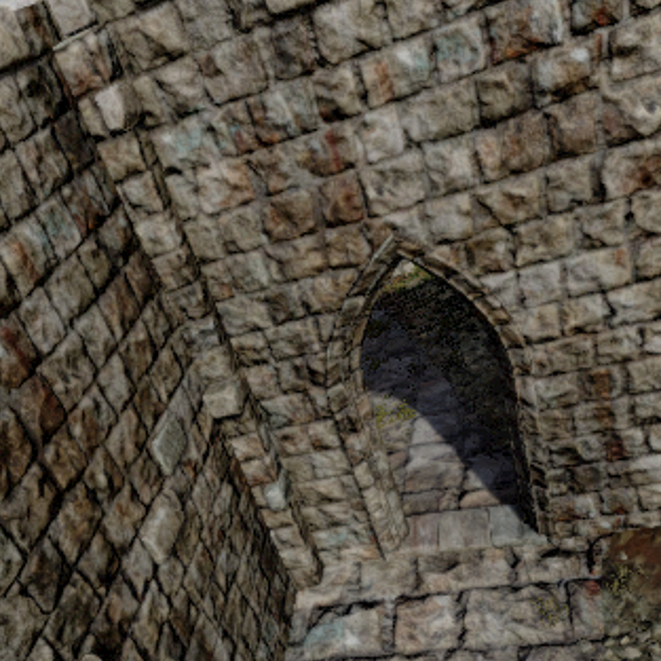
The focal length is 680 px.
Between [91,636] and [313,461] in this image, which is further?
[313,461]

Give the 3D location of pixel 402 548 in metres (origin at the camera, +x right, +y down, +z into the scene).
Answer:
(0.94, 2.88, 8.51)

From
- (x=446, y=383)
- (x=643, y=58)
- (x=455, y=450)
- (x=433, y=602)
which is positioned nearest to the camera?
(x=643, y=58)

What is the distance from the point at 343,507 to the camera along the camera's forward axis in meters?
8.22

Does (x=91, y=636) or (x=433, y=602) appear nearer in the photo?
(x=91, y=636)

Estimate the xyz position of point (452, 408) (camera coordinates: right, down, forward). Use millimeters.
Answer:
(2048, 1387, 11365)

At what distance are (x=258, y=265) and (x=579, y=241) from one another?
2965 millimetres

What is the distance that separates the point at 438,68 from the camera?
589 cm

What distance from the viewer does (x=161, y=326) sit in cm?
664

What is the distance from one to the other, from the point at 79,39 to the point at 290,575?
20.5 feet

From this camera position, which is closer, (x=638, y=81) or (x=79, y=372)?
(x=79, y=372)

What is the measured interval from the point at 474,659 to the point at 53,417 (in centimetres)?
513

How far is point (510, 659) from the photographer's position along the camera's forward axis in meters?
6.83

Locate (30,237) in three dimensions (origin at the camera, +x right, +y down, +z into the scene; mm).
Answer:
(-2216, -638, 5130)

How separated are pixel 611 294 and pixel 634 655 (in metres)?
3.60

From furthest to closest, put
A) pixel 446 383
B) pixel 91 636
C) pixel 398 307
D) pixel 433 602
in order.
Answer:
pixel 398 307, pixel 446 383, pixel 433 602, pixel 91 636

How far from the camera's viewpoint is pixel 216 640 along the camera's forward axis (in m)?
6.31

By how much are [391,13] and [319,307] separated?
2535 millimetres

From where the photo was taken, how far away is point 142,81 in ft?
20.7

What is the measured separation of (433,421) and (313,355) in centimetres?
455

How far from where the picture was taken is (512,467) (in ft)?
31.4

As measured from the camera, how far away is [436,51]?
5839 millimetres

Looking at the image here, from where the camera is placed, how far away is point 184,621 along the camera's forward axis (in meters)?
5.88
